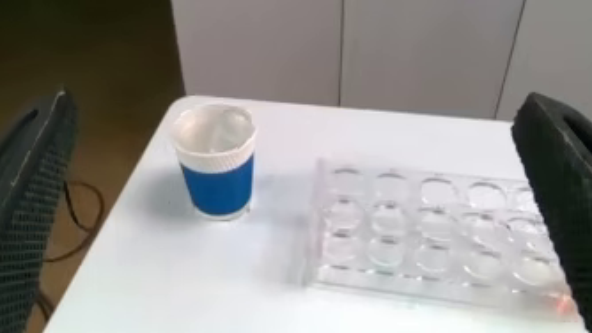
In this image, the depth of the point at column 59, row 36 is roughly 2.381 meters.
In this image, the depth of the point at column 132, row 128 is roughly 1.907 meters.
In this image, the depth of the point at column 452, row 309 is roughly 0.474 meters.
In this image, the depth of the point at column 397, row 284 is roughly 0.491 meters.
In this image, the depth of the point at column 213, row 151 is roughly 0.512 meters.
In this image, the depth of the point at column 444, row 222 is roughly 0.455 meters.
